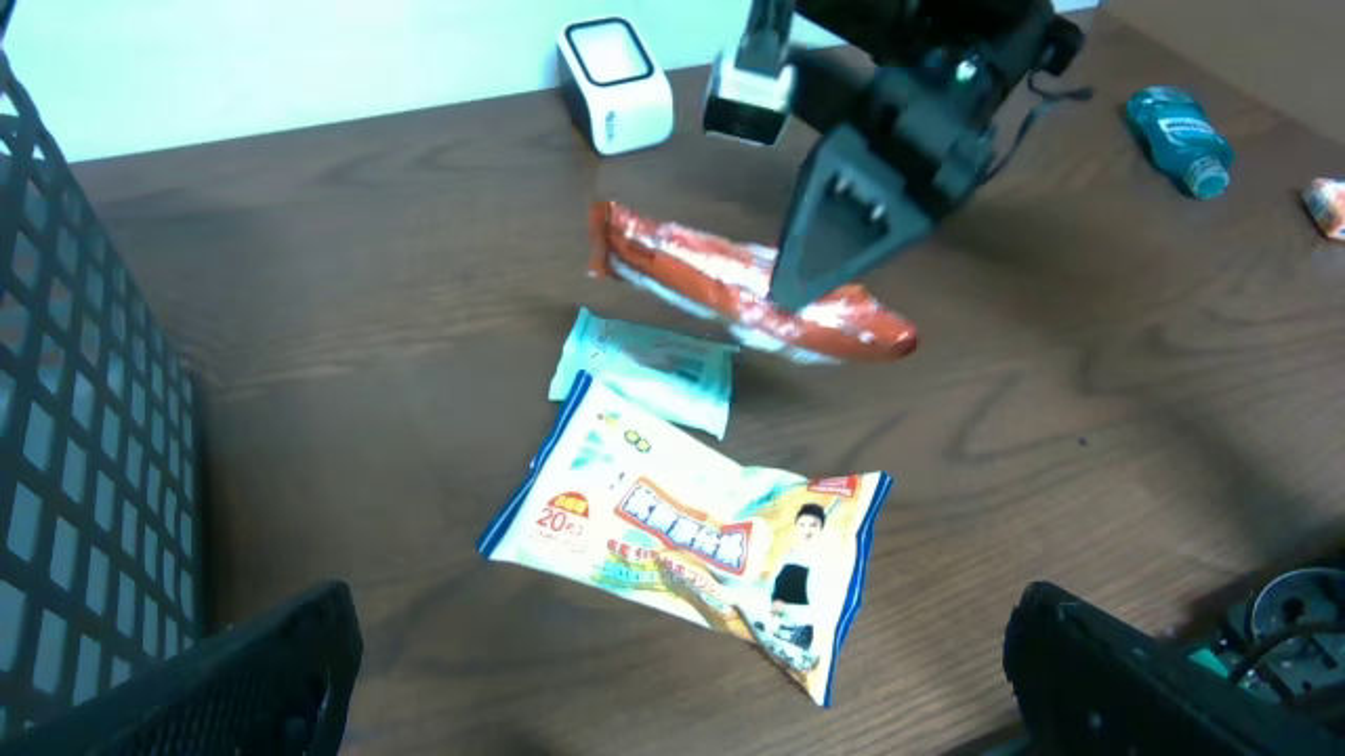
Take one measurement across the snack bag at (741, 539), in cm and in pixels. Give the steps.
Real size ≈ 21.4 cm
Edge pixels: (540, 451), (861, 592)
Apparent size = sqrt((861 - 540)^2 + (592 - 451)^2) = 351 px
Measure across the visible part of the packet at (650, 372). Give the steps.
Real size ≈ 12.8 cm
Edge pixels: (563, 353), (729, 390)
Apparent size = sqrt((729 - 563)^2 + (390 - 353)^2) = 170 px
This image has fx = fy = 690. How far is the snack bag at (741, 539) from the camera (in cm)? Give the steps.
Distance = focal length * real size / apparent size = 690 * 21.4 / 351 = 42.1 cm
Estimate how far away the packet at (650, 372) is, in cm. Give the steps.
Distance = focal length * real size / apparent size = 690 * 12.8 / 170 = 52.0 cm
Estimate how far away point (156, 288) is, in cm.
54.0
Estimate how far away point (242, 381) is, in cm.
49.0
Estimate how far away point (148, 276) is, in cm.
54.7
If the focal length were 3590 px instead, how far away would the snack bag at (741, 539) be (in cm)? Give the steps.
Distance = focal length * real size / apparent size = 3590 * 21.4 / 351 = 218.9 cm
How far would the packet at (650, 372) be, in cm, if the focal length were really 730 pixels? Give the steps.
Distance = focal length * real size / apparent size = 730 * 12.8 / 170 = 55.0 cm
